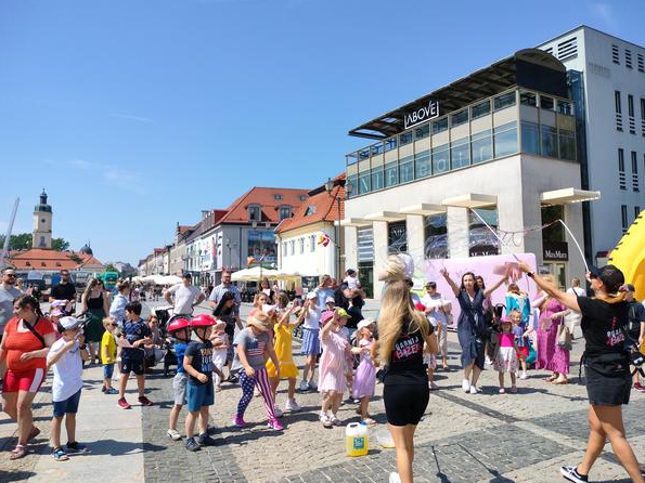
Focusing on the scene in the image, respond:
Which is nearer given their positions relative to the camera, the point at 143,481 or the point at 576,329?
the point at 143,481

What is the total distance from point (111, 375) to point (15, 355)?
141 inches

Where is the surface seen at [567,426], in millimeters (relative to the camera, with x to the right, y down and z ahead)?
(3052, 2303, 6002)

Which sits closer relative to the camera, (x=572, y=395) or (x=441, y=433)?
(x=441, y=433)

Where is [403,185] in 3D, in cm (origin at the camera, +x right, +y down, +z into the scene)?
(567, -389, 3352)

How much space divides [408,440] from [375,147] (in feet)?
114

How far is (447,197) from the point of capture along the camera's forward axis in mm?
29497

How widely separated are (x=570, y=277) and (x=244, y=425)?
78.9 feet

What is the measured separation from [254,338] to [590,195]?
23118 mm

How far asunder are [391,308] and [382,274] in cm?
29

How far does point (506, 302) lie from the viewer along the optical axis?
1077 centimetres

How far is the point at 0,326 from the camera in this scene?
808 centimetres

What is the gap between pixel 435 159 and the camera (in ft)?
101

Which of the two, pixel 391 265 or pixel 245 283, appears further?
pixel 245 283

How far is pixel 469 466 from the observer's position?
4723mm

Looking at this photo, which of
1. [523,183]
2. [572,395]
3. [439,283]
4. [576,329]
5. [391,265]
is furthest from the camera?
[523,183]

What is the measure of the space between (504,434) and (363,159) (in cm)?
3418

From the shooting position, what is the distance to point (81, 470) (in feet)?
15.8

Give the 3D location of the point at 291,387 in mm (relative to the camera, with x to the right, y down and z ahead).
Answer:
(-467, 2166, 7150)

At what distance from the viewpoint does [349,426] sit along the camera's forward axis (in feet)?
16.7

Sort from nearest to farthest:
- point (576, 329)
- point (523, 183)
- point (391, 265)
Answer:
point (391, 265) → point (576, 329) → point (523, 183)

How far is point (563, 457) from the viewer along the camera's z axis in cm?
489

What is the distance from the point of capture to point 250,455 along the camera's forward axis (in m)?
5.27
